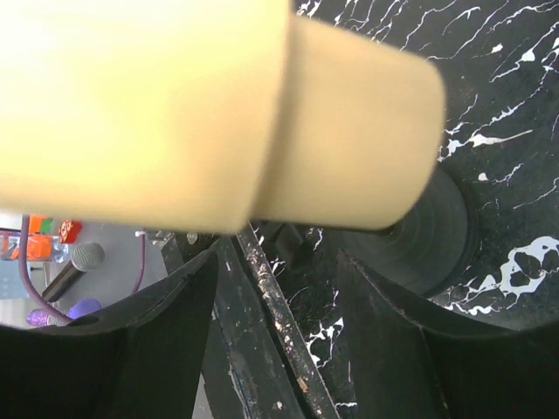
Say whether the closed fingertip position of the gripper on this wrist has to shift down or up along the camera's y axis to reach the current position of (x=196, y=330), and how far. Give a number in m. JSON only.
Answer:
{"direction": "down", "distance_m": 0.019}

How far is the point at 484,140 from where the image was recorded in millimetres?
233

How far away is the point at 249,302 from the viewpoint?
1.193 feet

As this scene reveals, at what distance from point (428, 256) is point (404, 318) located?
0.620 feet

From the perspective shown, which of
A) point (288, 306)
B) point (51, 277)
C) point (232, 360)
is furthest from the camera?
point (51, 277)

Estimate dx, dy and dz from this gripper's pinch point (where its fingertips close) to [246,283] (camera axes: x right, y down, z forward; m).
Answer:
(-0.034, 0.056, 0.221)

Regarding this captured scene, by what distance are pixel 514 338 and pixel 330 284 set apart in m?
0.260

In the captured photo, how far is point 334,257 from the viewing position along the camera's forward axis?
0.298m

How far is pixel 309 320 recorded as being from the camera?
30.6 cm

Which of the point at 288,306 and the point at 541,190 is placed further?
the point at 288,306

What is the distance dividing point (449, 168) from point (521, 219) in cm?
5.7

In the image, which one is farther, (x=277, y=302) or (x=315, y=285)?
(x=277, y=302)

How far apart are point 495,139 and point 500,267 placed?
8.6 cm

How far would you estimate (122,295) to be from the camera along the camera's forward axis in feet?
1.744

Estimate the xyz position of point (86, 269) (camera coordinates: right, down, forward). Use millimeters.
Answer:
(-327, 95, 575)

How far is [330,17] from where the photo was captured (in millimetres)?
334

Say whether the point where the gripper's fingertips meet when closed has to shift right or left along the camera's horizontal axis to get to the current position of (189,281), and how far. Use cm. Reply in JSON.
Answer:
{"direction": "left", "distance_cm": 2.6}

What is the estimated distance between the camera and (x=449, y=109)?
0.251 metres

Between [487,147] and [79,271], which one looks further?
[79,271]

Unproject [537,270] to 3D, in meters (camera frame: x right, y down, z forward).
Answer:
(0.156, 0.035, 0.205)

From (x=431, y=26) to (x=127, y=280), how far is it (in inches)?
20.02

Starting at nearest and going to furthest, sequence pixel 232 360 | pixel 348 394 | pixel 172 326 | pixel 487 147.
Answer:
pixel 172 326 → pixel 487 147 → pixel 348 394 → pixel 232 360

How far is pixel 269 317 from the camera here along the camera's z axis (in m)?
0.346

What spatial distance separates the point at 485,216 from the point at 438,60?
0.125 metres

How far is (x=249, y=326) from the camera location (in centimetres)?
35.8

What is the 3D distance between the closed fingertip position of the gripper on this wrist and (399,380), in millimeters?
84

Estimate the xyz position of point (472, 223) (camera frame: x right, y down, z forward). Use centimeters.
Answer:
(13.1, 0.7, 23.2)
